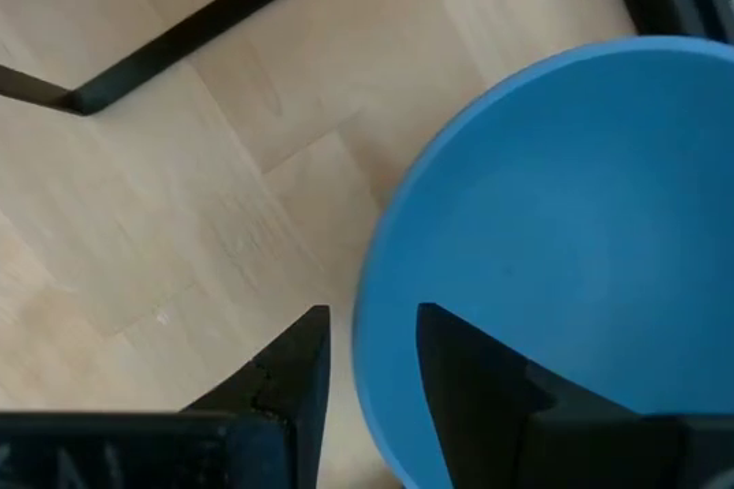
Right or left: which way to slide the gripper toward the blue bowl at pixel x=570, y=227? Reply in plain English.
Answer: The lateral correction needed for the blue bowl is to the right.
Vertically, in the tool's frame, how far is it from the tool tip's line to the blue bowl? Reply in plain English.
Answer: To bring the jaws onto the blue bowl vertically in the wrist view, the gripper should travel 0.4 cm up.
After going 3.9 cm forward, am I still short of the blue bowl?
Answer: yes
